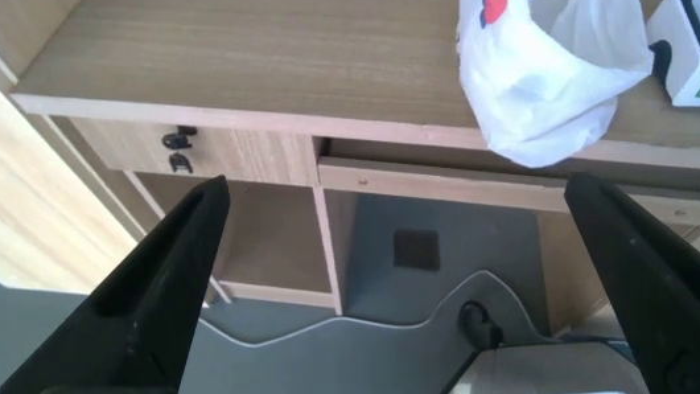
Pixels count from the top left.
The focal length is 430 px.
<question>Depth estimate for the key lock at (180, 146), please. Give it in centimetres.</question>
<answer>50.0</answer>
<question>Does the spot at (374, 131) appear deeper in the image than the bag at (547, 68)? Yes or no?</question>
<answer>yes</answer>
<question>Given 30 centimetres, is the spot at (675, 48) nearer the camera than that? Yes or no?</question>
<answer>no</answer>
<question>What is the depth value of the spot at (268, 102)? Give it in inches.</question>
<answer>18.0</answer>
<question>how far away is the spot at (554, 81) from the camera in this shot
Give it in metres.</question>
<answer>0.338</answer>
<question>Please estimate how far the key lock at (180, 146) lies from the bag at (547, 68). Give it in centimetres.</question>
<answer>38.6</answer>
